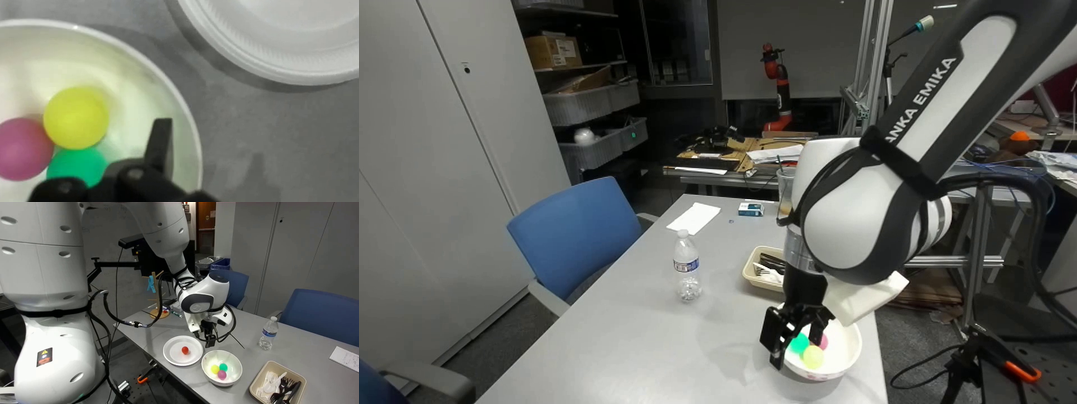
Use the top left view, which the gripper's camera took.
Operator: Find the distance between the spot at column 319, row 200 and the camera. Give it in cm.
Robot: Around 35.6 cm.
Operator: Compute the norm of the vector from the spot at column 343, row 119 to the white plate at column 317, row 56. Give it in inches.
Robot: Straight line: 2.8 in.
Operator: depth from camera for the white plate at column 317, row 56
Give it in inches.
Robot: Roughly 11.5 in from the viewpoint.
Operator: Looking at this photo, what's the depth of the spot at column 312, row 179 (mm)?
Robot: I'd say 348 mm.
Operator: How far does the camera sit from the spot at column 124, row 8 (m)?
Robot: About 0.280 m from the camera.
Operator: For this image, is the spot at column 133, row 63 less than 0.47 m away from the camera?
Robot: Yes.
